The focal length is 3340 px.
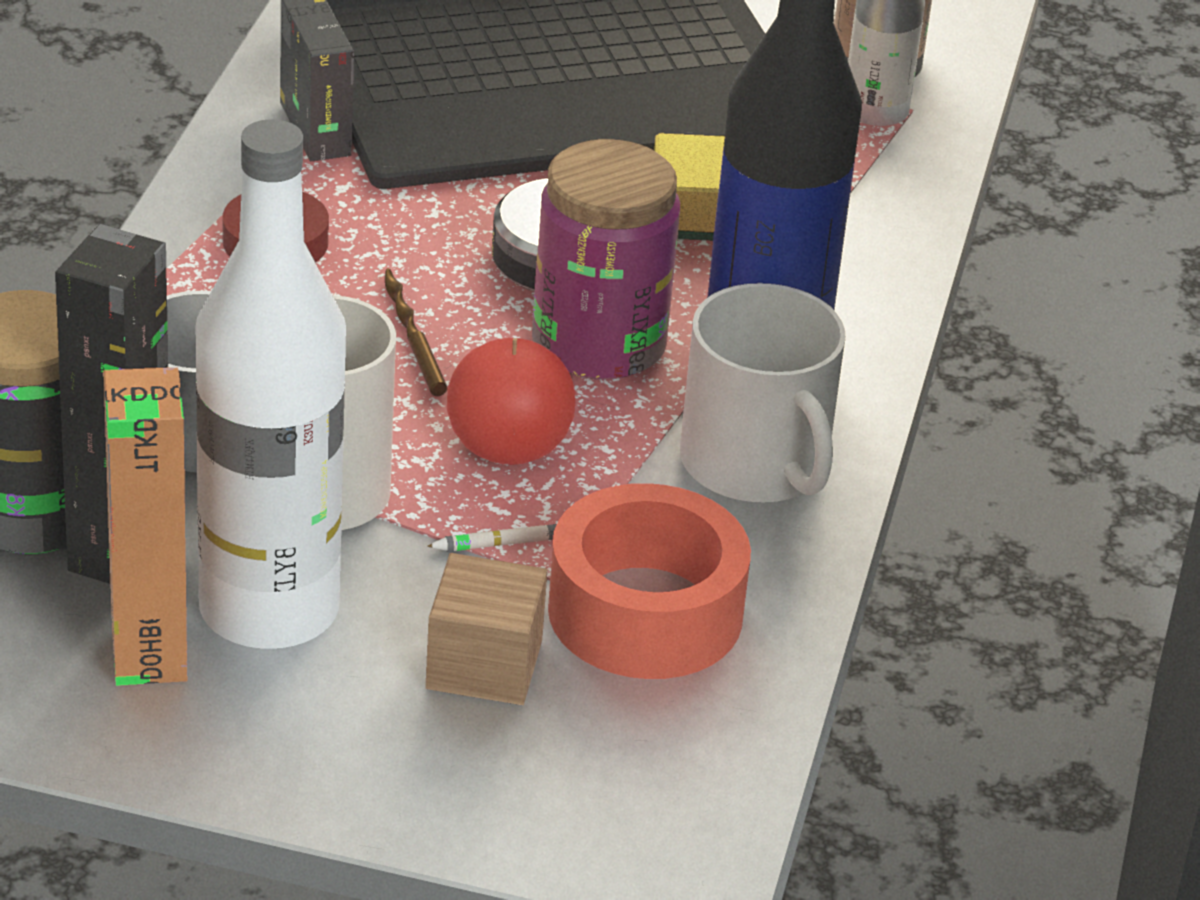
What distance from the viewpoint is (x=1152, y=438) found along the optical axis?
118.11 inches

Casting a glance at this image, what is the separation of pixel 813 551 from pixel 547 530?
15.0 centimetres

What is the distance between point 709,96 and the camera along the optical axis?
221.5 centimetres

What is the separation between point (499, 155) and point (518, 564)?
450mm

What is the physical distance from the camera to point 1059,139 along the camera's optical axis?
3.378m

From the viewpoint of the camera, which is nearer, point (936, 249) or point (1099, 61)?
point (936, 249)

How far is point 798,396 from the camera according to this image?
6.100 ft

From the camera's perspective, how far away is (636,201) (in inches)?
75.34

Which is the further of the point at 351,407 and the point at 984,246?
the point at 984,246

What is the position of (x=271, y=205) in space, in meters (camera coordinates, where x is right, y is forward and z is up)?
(-0.161, 1.634, 0.120)

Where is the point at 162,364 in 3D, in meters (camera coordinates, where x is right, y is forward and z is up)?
(-0.231, 1.764, 0.045)

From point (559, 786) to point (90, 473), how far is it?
0.301 meters

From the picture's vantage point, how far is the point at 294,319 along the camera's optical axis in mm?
1664

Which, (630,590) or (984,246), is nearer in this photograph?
(630,590)

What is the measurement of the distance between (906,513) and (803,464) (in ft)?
3.298

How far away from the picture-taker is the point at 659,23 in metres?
2.281

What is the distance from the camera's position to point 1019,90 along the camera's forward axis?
11.306 ft
